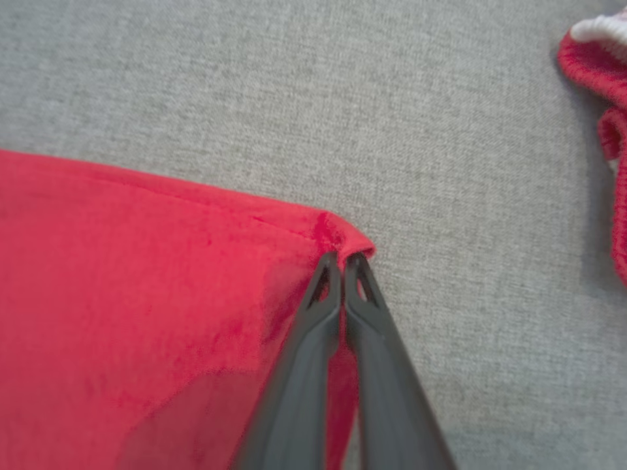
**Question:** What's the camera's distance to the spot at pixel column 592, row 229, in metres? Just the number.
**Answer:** 0.110

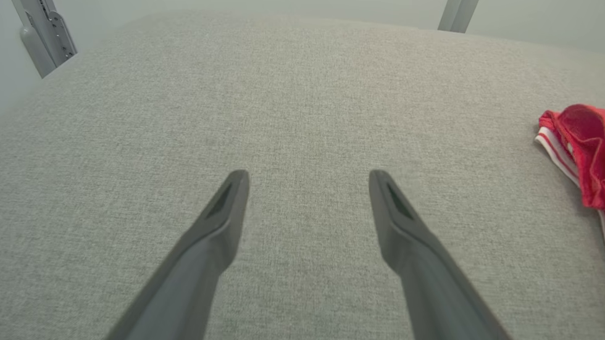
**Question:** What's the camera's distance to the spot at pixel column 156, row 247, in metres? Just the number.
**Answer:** 0.170

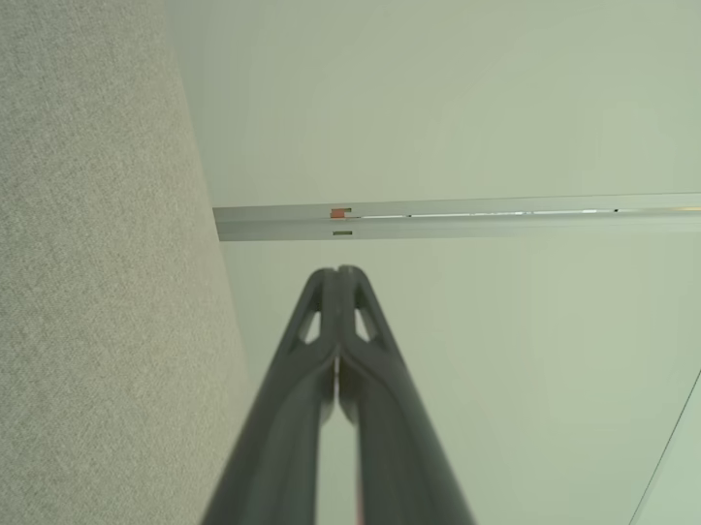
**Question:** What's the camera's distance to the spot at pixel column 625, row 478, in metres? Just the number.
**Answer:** 1.111

